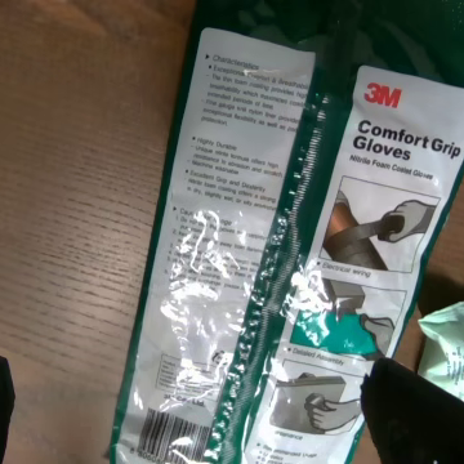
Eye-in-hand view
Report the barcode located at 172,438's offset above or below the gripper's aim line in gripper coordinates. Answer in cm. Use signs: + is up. -13.0
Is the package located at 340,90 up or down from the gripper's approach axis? up
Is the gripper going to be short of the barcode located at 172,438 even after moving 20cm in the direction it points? no
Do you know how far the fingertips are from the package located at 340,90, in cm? 14.2
